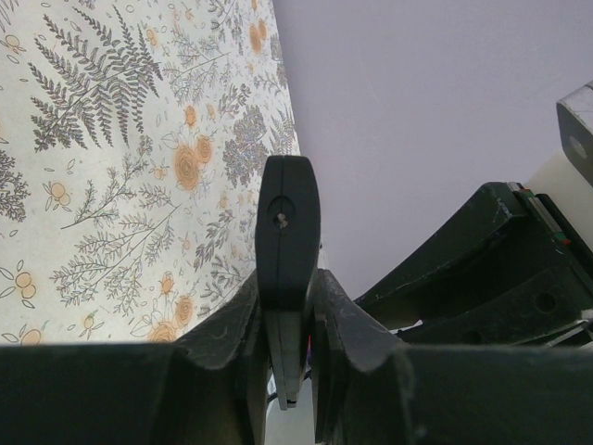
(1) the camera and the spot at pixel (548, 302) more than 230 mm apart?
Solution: no
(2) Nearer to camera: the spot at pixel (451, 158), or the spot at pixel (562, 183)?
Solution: the spot at pixel (562, 183)
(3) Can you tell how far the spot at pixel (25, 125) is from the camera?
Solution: 243 mm
